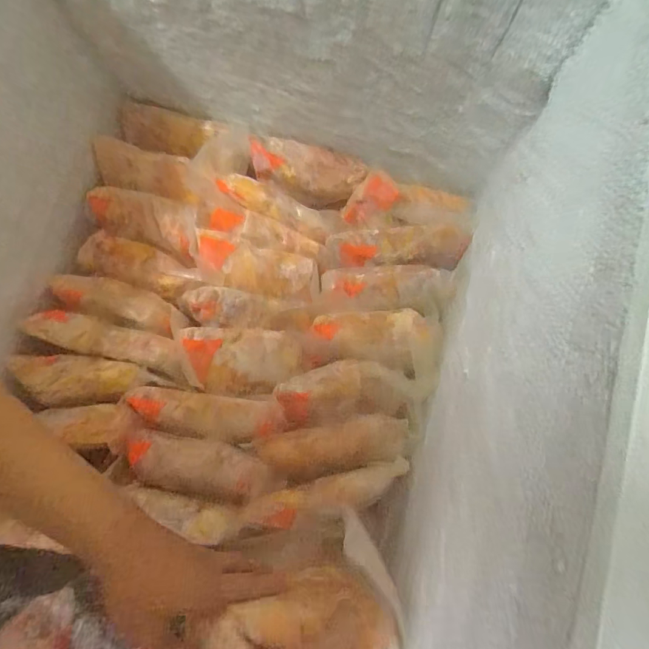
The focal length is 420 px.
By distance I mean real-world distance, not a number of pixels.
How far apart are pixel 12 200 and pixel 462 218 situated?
1.834 ft

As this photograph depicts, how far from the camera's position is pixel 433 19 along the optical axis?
35.0 centimetres

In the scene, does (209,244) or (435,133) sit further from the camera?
(209,244)

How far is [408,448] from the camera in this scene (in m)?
0.488

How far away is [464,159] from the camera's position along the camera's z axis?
518 millimetres

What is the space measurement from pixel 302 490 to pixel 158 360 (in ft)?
0.786

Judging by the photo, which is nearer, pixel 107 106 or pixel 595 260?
pixel 595 260

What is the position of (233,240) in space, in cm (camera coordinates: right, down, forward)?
(-12.5, -11.5, 57.4)

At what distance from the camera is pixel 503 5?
1.064 feet

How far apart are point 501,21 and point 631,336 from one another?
292 mm

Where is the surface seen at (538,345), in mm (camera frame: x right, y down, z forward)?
(136, 13, 265)

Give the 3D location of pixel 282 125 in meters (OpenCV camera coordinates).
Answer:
(-0.057, -0.269, 0.565)

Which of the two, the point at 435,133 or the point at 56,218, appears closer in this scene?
the point at 435,133

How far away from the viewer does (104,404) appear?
0.546m

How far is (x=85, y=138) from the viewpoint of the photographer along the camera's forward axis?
0.587 m

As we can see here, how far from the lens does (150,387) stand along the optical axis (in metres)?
0.541

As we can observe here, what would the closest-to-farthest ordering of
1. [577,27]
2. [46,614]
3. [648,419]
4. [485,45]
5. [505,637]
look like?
[648,419], [505,637], [577,27], [485,45], [46,614]

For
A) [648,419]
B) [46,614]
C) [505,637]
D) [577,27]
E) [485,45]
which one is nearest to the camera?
[648,419]

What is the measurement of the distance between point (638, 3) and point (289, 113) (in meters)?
0.376

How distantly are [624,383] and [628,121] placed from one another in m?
0.154

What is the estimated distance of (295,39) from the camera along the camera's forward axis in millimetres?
417

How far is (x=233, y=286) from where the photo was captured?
587mm

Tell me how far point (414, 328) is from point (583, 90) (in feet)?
0.969
